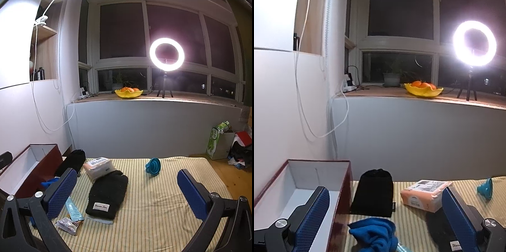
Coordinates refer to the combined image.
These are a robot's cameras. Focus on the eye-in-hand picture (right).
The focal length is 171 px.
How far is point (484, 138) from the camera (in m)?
0.842
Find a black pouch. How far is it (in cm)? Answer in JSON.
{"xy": [374, 194], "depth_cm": 43.3}
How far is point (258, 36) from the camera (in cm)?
23.2
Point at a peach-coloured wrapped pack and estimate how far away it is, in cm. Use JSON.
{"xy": [423, 194], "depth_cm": 36.4}
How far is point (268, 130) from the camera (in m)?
0.335
